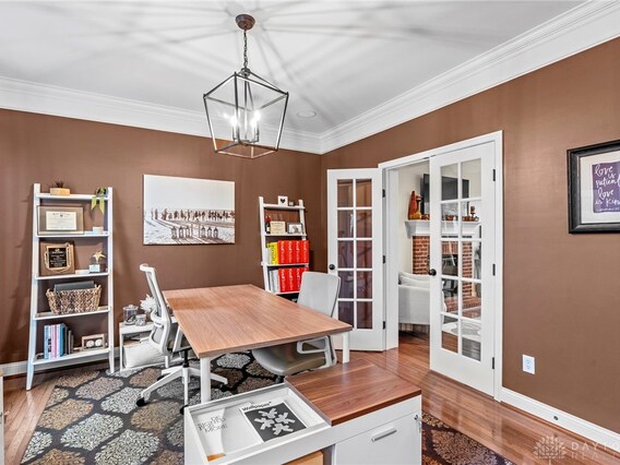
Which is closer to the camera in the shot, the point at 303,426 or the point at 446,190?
the point at 303,426

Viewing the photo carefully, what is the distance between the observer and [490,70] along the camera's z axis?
8.53ft

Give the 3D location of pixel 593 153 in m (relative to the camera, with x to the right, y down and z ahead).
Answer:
(1.75, -0.49, 2.06)

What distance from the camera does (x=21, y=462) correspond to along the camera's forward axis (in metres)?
1.83

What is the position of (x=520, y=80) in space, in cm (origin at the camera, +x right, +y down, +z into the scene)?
(155, -112, 244)

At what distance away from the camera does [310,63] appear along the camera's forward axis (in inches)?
105

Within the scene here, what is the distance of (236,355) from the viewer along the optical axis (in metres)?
3.49

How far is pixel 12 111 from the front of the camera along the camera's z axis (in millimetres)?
2982

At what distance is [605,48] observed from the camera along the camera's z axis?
79.7 inches

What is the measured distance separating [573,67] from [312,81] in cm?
190

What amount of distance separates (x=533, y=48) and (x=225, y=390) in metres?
3.45

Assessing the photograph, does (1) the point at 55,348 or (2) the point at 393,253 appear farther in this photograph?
(2) the point at 393,253

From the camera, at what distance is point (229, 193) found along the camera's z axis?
3.95 metres

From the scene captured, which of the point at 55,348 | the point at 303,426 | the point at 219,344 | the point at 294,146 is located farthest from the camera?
the point at 294,146

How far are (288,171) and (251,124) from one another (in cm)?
230

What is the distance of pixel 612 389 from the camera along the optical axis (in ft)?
6.47

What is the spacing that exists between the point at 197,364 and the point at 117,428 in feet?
3.30

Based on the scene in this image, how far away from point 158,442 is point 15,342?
6.75 feet

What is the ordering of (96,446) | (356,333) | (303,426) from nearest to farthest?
(303,426) < (96,446) < (356,333)

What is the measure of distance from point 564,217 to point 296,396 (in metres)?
2.06

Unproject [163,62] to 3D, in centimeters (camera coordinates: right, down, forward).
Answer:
(-119, -138, 266)

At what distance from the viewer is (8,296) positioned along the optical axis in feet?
9.73
